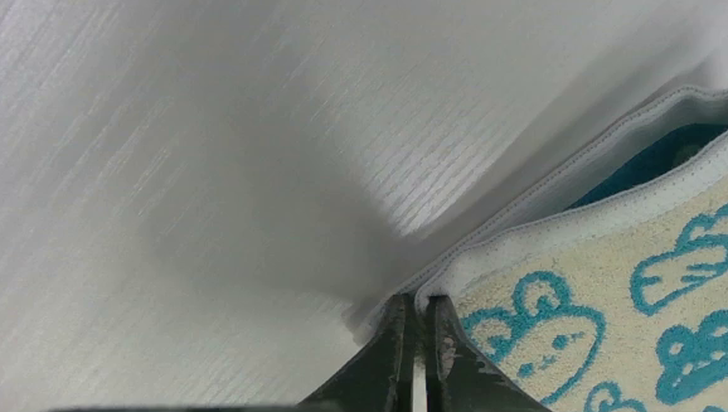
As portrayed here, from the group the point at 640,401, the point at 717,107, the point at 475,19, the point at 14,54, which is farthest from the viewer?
the point at 640,401

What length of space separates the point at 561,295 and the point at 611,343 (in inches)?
1.25

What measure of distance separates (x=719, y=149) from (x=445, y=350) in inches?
3.60

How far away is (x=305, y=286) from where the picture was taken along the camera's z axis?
0.136 metres

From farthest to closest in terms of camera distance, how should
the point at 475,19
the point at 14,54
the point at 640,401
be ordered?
the point at 640,401 → the point at 475,19 → the point at 14,54

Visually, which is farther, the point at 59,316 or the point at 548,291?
the point at 548,291

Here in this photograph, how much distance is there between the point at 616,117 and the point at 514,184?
33 millimetres

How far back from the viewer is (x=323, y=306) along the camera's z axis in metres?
0.141

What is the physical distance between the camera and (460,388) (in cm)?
8.1

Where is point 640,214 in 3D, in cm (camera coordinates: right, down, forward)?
(7.3, 0.2, 13.6)

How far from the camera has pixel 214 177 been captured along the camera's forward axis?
0.375 feet

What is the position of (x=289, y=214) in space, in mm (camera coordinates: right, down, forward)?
(-16, 2, 124)

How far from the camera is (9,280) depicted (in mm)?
112

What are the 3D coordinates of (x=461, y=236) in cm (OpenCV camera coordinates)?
(2.7, 0.8, 14.5)

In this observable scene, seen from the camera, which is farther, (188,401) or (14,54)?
(188,401)

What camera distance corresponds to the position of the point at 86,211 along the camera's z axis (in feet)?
0.360

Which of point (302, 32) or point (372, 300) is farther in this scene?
point (372, 300)

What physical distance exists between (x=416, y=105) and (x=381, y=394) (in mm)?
65

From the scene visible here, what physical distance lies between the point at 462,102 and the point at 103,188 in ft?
0.248

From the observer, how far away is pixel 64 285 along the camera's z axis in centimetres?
11.6

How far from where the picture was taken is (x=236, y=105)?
4.27 inches

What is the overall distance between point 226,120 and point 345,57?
2.6 centimetres

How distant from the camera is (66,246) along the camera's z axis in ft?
0.368
